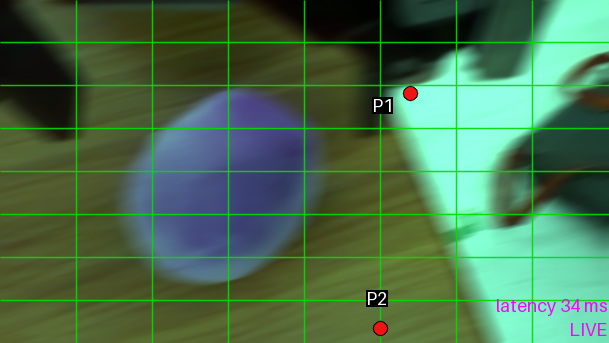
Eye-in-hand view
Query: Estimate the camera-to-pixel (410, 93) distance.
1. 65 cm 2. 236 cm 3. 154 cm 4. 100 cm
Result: 4. 100 cm
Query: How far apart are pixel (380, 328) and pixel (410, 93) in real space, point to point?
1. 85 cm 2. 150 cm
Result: 1. 85 cm
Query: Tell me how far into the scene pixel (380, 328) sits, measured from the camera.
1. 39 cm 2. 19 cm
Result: 2. 19 cm
